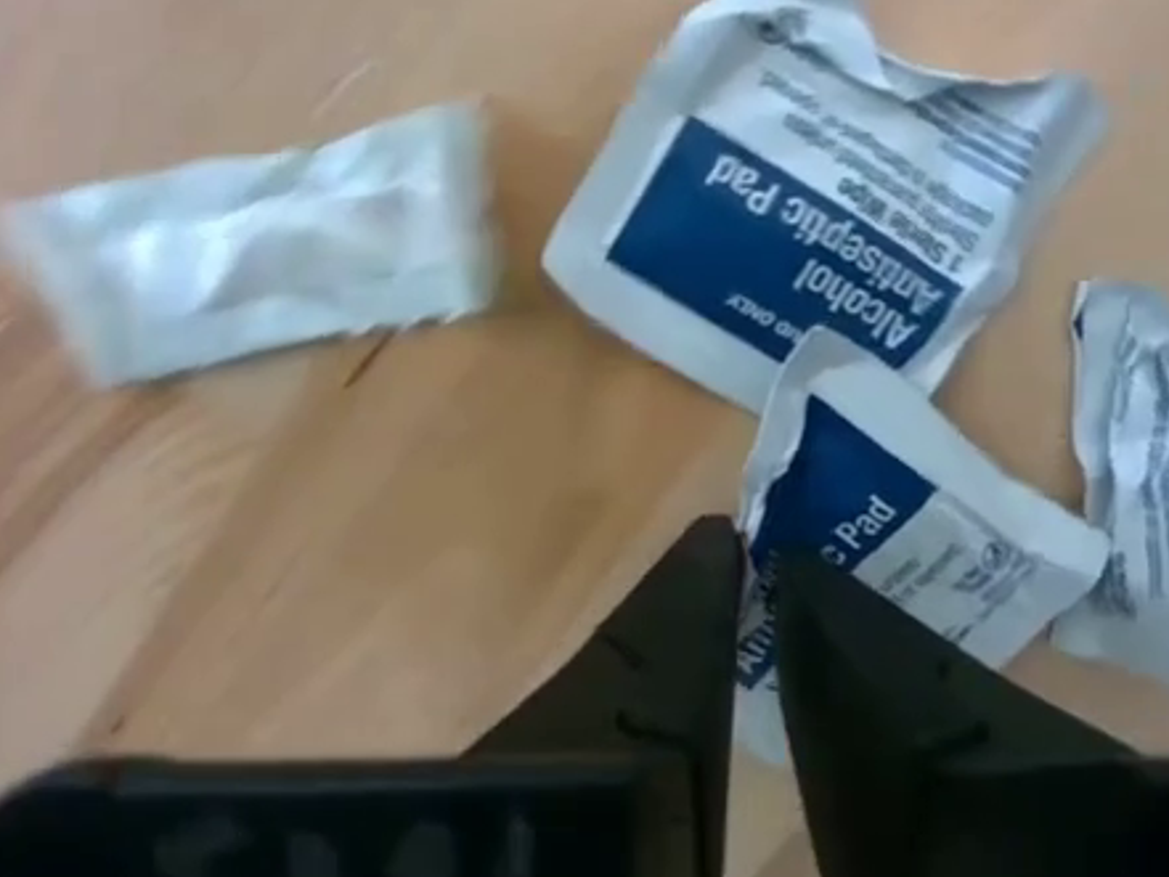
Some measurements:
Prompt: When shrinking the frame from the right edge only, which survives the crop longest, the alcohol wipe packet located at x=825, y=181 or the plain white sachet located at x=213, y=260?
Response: the plain white sachet

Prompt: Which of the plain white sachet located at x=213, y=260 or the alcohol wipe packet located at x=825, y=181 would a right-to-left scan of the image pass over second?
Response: the plain white sachet

